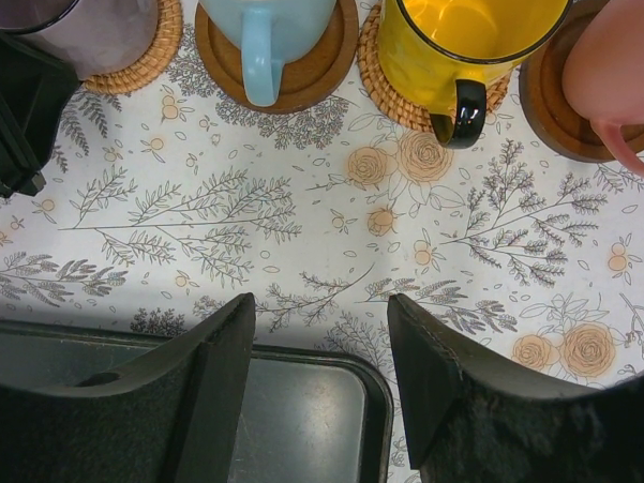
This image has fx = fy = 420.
Operator: Between the spot at pixel [165, 40] and the spot at pixel [403, 391], which is at greater depth?
Robot: the spot at pixel [165, 40]
Operator: So how far away from us is the spot at pixel [474, 313] in this picture?
Robot: 29.3 centimetres
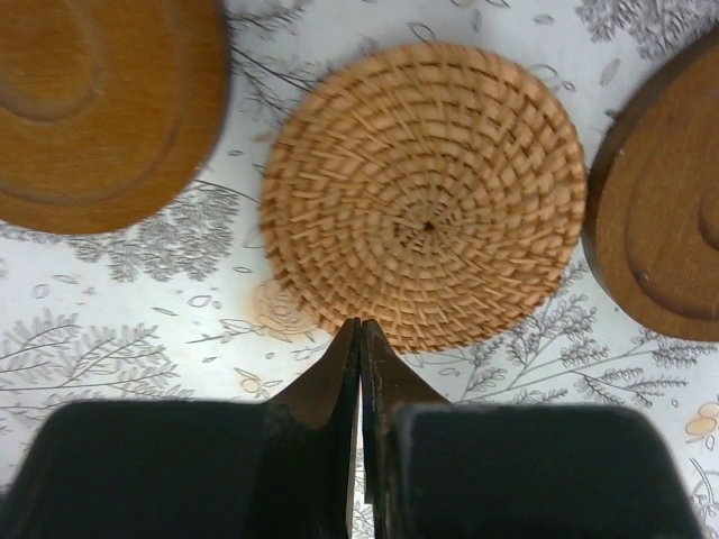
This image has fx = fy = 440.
Operator: Between the spot at pixel [564, 92] and the spot at pixel [682, 448], which is at greater depth?
Robot: the spot at pixel [682, 448]
Operator: So how far away from us is the spot at pixel [236, 313] in this picture?
Robot: 16.7 centimetres
